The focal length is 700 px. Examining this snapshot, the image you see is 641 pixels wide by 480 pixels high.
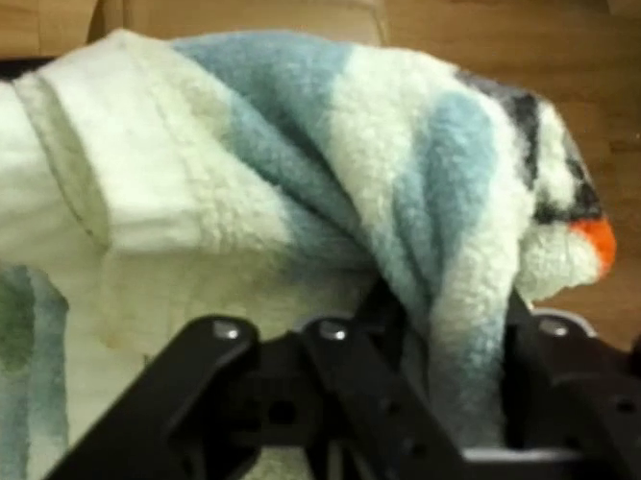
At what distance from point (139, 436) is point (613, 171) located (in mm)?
1188

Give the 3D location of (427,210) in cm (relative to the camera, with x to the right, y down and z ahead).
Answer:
(2.1, -0.6, 14.1)

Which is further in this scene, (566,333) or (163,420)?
(566,333)

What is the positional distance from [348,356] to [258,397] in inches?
0.72

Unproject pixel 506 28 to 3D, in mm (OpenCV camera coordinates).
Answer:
(305, -348, 1156)

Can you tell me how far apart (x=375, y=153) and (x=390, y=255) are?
0.02 m

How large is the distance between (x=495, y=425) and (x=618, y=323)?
1.05 meters

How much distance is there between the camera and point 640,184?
1178 millimetres

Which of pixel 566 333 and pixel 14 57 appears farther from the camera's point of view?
pixel 14 57

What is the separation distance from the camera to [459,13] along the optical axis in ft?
3.70

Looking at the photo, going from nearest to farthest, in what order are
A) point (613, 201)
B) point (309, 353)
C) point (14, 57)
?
point (309, 353), point (14, 57), point (613, 201)

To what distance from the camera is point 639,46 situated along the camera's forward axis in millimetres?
1250

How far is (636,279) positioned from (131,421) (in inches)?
45.33

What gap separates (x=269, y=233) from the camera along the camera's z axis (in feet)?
0.49

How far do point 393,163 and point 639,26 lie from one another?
4.270ft

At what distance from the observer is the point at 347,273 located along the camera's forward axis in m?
0.16

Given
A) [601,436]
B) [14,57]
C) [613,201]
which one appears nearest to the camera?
[601,436]

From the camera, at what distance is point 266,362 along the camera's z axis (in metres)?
0.13

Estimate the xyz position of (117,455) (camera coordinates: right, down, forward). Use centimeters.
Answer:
(-2.7, 2.9, 9.5)

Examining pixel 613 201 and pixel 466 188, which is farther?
pixel 613 201

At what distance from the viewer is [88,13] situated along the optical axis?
915mm

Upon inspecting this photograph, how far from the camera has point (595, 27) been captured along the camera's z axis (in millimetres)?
1224

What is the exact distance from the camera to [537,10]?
1.19 meters
